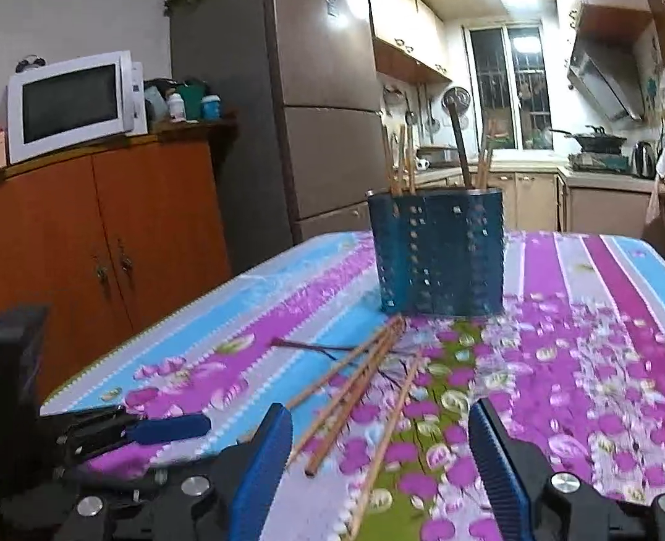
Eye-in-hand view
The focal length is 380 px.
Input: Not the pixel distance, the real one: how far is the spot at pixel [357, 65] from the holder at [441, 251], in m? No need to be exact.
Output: They're about 1.19 m apart.
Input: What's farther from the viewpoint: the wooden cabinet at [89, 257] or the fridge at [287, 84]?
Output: the fridge
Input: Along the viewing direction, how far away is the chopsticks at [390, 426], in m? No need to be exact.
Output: 0.25 m from the camera.
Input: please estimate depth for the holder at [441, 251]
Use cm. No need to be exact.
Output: About 39 cm.
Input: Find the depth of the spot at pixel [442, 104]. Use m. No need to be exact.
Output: 3.37 m or so.
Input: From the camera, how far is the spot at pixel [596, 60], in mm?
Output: Its depth is about 1597 mm.
